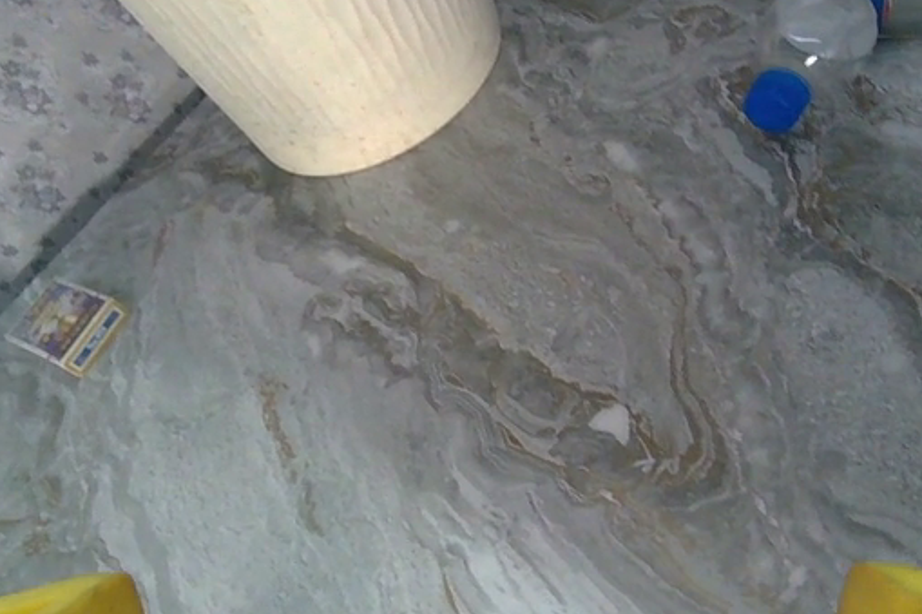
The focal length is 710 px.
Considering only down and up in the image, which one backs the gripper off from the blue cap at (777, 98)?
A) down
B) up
A
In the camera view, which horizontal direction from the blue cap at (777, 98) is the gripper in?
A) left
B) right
A
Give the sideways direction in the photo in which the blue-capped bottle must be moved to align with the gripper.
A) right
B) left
B
